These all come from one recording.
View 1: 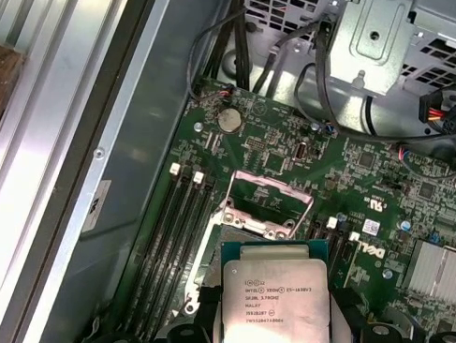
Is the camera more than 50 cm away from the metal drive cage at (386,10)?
no
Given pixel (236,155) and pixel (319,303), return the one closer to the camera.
pixel (319,303)
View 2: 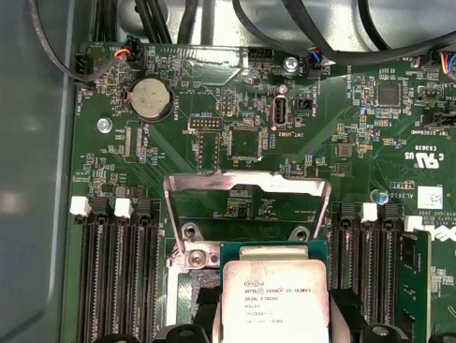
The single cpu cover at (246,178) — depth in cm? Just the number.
19.0
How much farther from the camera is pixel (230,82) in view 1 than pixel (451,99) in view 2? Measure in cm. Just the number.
15.2
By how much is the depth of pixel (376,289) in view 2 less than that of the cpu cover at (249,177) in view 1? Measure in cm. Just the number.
13.6
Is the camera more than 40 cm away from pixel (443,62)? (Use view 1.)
no
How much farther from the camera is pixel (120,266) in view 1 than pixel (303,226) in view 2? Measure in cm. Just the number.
13.2
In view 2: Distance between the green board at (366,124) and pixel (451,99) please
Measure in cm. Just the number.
4.8
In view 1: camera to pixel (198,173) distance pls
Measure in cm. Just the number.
30.7
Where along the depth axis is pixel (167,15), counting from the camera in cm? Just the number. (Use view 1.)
18.5
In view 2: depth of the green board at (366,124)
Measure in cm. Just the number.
18.7
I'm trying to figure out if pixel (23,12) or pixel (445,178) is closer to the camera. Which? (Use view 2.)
pixel (23,12)
